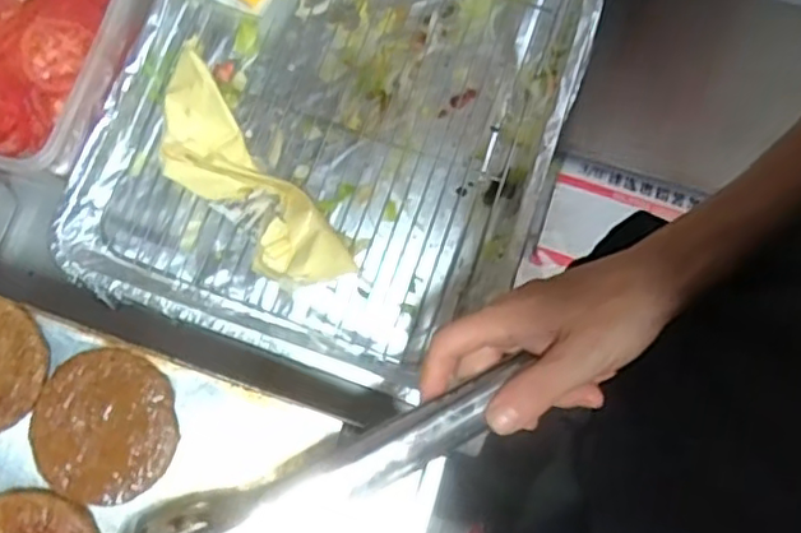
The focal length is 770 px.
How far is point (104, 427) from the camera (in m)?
0.489
